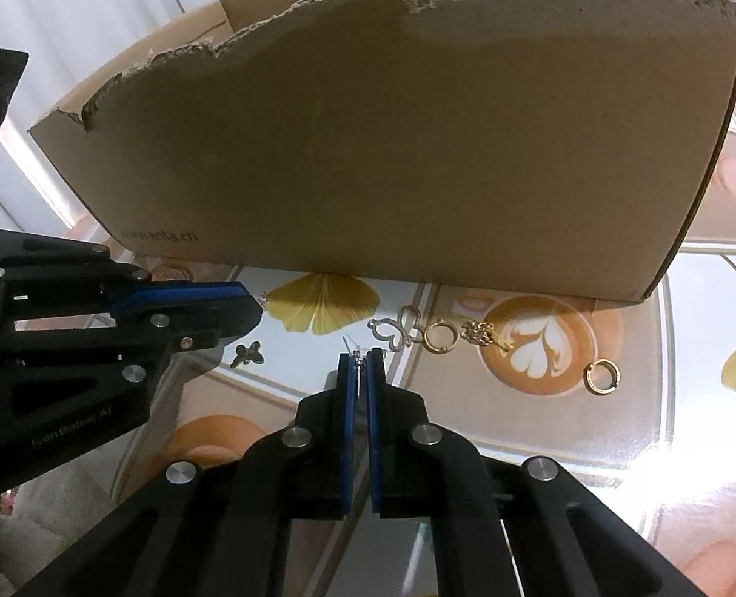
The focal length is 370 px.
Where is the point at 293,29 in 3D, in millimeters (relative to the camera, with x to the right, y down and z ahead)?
(-17, -62, 69)

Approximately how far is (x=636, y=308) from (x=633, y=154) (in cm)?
7.1

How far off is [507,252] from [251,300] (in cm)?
10.2

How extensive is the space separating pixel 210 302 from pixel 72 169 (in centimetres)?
11.9

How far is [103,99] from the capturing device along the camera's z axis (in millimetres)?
97

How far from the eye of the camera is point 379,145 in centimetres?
9.5

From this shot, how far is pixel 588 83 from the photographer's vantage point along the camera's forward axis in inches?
2.43

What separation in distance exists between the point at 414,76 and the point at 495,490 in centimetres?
9.5

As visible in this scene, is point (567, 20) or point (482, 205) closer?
point (567, 20)

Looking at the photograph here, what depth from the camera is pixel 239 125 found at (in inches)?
3.90

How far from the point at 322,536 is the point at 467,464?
0.062 meters

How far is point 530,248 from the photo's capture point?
0.114 meters

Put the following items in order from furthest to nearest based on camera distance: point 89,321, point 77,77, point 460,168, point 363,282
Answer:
point 77,77 > point 89,321 > point 363,282 > point 460,168

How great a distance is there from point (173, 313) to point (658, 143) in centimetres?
16.0

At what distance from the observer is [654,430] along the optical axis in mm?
92

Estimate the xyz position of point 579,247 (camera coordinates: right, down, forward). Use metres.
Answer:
(0.069, -0.015, 0.107)

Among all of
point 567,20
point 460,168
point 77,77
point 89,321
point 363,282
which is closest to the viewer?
point 567,20

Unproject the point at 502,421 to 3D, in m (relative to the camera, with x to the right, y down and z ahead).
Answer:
(0.044, 0.040, 0.111)

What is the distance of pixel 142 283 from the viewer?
12.9 cm

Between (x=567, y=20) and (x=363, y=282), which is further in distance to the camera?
(x=363, y=282)

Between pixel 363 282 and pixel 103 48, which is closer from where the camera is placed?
pixel 363 282

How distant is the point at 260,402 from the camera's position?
0.135 metres

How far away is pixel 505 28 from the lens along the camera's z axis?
0.190ft
